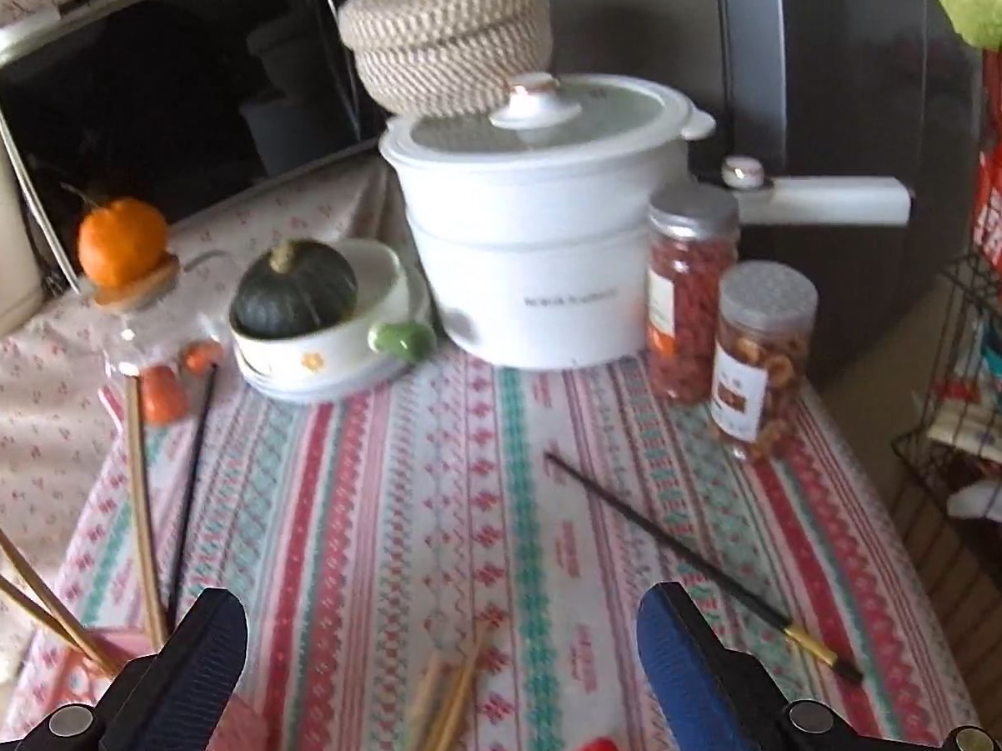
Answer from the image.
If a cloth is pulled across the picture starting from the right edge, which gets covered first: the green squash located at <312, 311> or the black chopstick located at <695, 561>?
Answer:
the black chopstick
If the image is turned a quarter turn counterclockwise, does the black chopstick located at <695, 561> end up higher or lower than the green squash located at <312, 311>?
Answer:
higher
